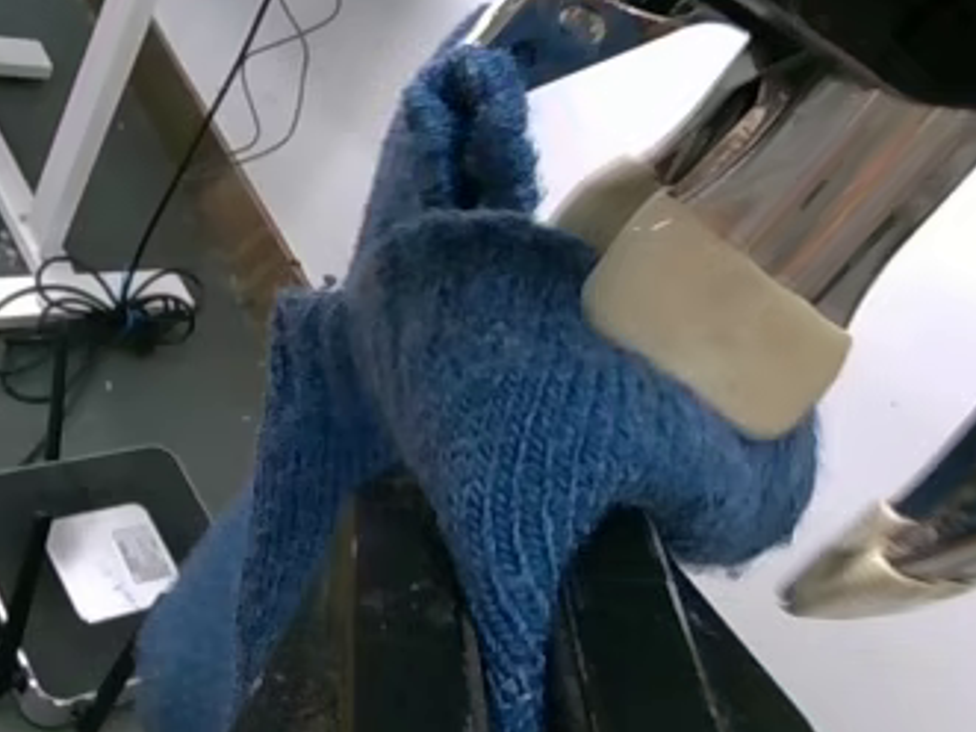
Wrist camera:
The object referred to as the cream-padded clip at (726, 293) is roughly 0.020 meters long.
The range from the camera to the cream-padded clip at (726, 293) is 0.085 meters.
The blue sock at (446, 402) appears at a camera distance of 0.080 meters.
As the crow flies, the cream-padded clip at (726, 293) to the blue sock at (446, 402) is 0.023 meters.
